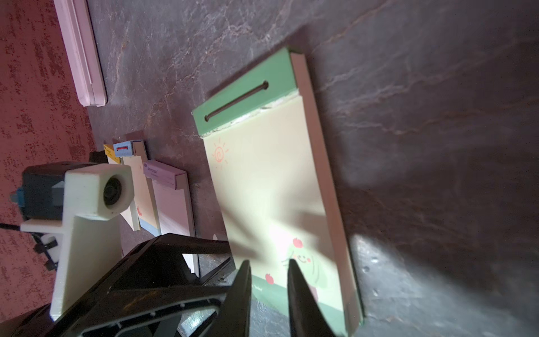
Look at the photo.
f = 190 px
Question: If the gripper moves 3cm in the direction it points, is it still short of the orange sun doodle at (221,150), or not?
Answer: yes

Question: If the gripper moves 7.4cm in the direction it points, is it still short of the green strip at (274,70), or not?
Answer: no

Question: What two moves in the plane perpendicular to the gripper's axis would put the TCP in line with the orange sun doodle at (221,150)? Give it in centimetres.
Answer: left by 3.2cm; up by 3.7cm

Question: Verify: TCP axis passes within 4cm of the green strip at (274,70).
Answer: no

